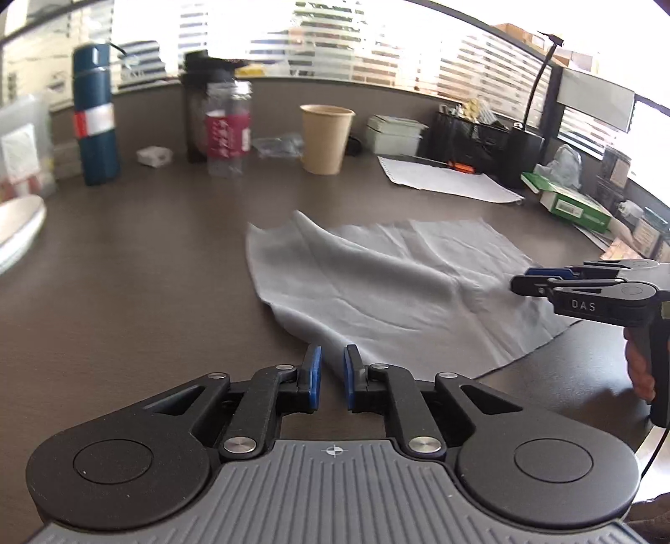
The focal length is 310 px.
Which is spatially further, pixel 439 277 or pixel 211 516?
pixel 439 277

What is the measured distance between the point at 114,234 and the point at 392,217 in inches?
12.42

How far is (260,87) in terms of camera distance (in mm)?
475

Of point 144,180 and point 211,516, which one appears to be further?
point 144,180

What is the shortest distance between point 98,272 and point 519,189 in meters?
0.695

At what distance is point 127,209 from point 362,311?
31.1 centimetres

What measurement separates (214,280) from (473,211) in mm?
351

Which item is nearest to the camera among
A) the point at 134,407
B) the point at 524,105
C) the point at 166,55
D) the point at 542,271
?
the point at 134,407

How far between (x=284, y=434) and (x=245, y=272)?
14.1cm

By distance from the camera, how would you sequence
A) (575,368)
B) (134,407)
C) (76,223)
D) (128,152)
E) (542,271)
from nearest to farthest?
(134,407)
(575,368)
(542,271)
(76,223)
(128,152)

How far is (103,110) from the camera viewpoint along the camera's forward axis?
316 mm

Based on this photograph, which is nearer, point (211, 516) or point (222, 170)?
point (211, 516)

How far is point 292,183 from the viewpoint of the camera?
403 mm

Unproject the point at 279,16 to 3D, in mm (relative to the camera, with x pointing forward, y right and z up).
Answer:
(401, -97, 465)

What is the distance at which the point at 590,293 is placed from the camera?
167mm

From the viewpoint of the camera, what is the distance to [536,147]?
19.28 inches

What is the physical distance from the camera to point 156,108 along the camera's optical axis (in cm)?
43.1

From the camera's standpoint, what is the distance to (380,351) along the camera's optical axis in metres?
0.198

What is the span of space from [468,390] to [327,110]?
452 millimetres

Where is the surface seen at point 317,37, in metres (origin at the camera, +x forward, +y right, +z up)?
(0.446, -0.031, 0.441)

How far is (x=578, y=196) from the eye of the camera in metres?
0.453

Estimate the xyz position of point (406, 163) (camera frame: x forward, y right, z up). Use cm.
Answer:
(53.5, 13.2, 21.2)

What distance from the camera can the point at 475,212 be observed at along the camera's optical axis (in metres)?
0.403
